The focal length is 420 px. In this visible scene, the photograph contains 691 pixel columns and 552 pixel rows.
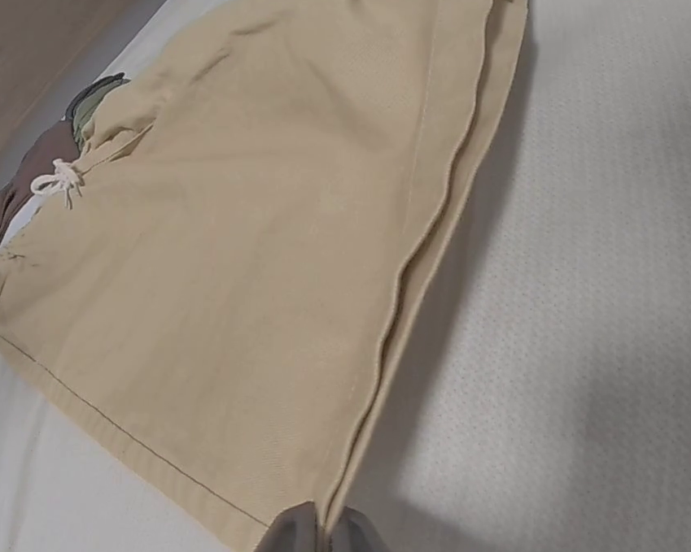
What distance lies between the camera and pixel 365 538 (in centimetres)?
7.4

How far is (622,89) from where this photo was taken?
0.115 meters

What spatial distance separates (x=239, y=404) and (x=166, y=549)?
61mm

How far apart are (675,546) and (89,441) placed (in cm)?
22.5

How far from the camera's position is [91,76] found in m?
0.988

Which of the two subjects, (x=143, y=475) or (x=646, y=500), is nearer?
(x=646, y=500)

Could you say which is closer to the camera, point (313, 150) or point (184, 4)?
point (313, 150)

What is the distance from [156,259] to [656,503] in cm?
21.8

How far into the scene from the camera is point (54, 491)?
0.177 m

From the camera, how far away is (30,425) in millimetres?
226

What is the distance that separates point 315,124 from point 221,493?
0.470ft

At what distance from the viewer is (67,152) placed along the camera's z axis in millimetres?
491

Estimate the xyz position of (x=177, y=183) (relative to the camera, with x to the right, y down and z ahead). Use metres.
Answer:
(-0.094, -0.052, 0.223)

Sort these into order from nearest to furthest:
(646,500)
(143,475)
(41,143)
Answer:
(646,500) → (143,475) → (41,143)

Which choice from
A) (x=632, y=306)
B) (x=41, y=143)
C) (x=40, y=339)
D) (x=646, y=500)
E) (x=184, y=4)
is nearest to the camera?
(x=646, y=500)

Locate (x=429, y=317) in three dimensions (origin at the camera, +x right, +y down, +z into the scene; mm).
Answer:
(23, 11, 115)

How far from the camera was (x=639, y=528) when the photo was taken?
66 mm

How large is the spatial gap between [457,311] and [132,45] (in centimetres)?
111.1

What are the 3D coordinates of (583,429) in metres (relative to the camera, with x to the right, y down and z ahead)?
(0.052, 0.033, 0.082)

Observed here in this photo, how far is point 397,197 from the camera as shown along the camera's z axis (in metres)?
0.132

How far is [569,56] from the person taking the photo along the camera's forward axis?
5.23 inches

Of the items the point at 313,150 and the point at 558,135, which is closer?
the point at 558,135

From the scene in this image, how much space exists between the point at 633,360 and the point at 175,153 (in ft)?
0.823
